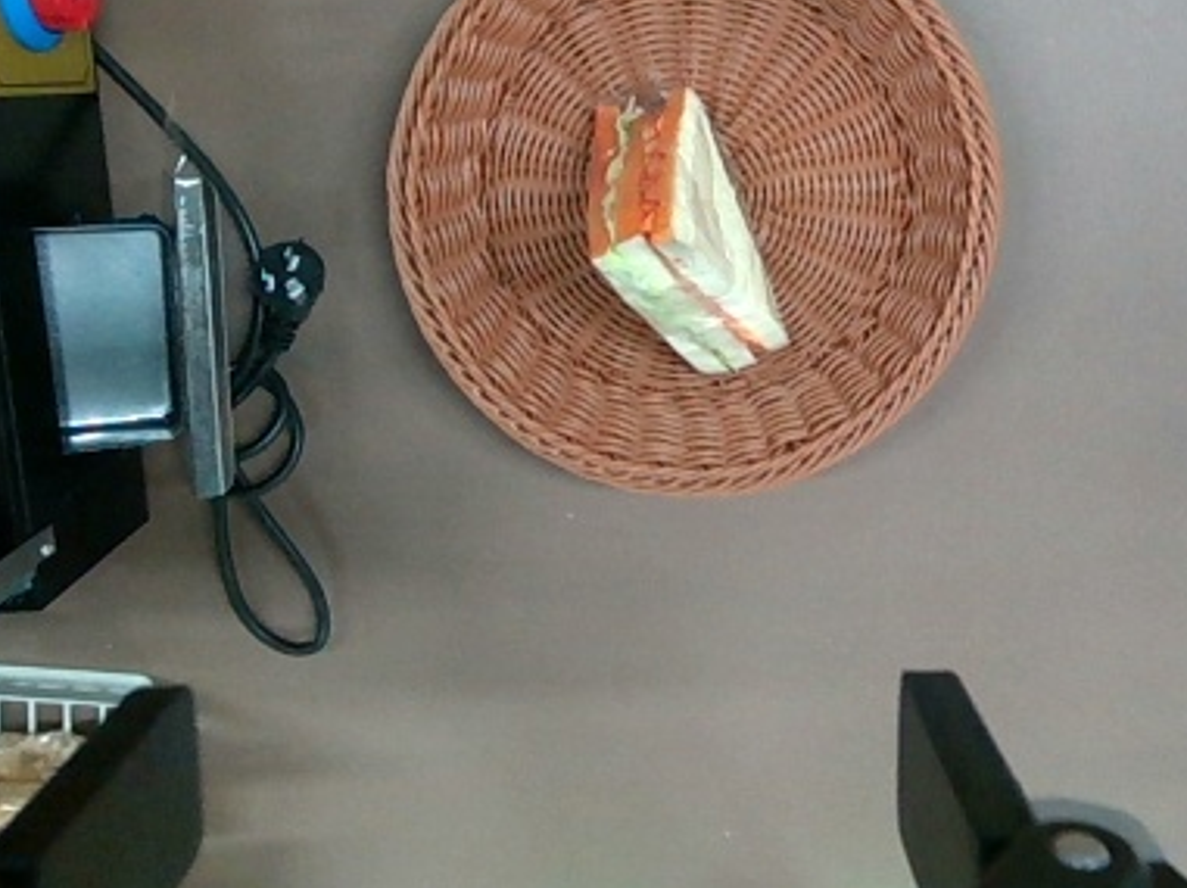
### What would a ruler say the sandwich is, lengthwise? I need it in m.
around 0.142 meters

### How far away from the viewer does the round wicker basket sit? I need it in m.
around 0.612 meters

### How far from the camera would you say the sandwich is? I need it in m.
around 0.515 meters

